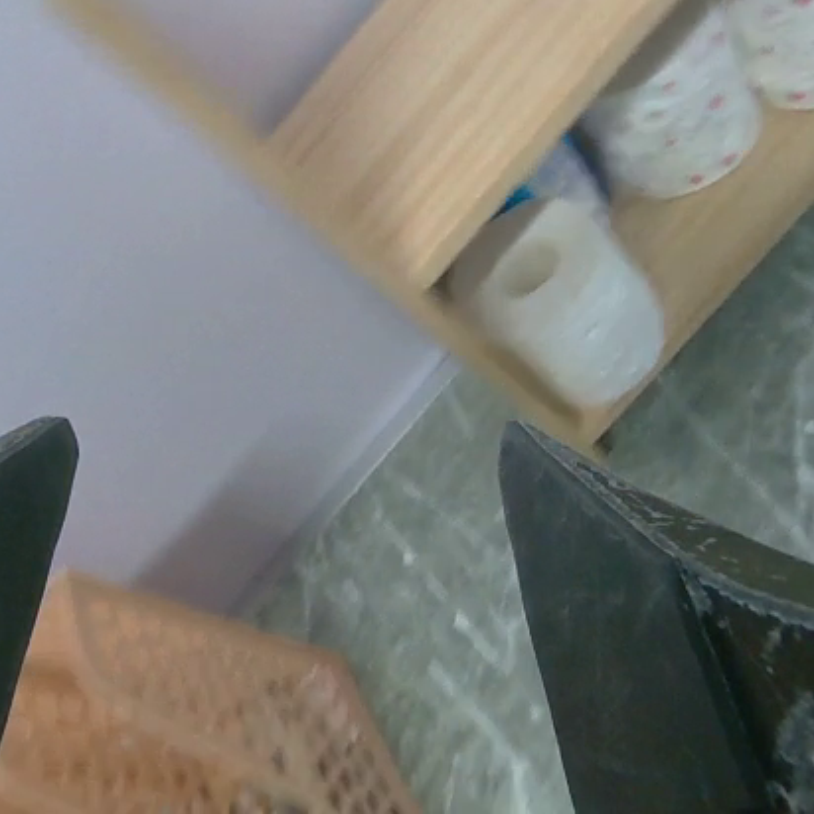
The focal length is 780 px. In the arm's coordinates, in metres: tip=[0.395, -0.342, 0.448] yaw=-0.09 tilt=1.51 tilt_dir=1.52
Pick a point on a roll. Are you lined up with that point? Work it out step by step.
Roll: at (546, 281)
Going straight down, the gripper lands at: (781, 747)
Error right in the picture ≈ -0.025 m
Error up in the picture ≈ 0.232 m
Picture right, in the arm's axes = (cos(yaw), sin(yaw)) = (cos(-0.09), sin(-0.09)) = (0.996, -0.090)
Picture up, in the arm's axes = (-sin(yaw), cos(yaw)) = (0.090, 0.996)
Move = error right · picture right + error up · picture up = -0.025 · (0.996, -0.090) + 0.232 · (0.090, 0.996) = (-0.004, 0.233) m
Target = tip + move = (0.395, -0.342) + (-0.004, 0.233) = (0.391, -0.109) m
Length of the move = √((-0.004)² + 0.233²) = 0.233 m
Lined up (within 0.02 m)? 0.233 ≥ 0.02, so no
